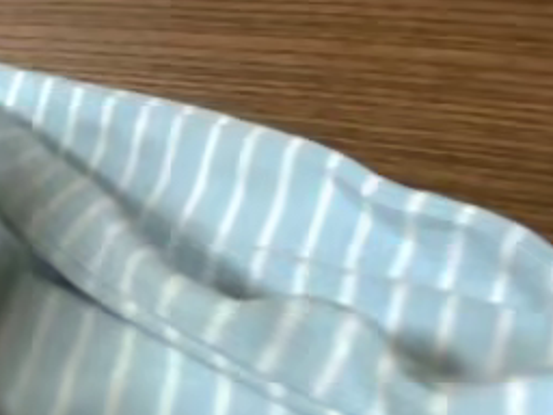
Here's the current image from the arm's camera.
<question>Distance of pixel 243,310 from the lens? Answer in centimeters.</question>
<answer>14.7cm.</answer>
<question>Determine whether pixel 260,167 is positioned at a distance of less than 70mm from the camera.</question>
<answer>no</answer>
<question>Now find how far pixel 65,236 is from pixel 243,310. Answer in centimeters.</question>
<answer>The distance is about 4.4cm.</answer>
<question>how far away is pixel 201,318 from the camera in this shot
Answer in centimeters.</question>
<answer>That's 14.7cm.</answer>
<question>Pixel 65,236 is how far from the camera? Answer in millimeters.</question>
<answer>156mm, roughly.</answer>
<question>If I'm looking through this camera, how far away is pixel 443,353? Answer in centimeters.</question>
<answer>The camera is 14.2cm from pixel 443,353.</answer>
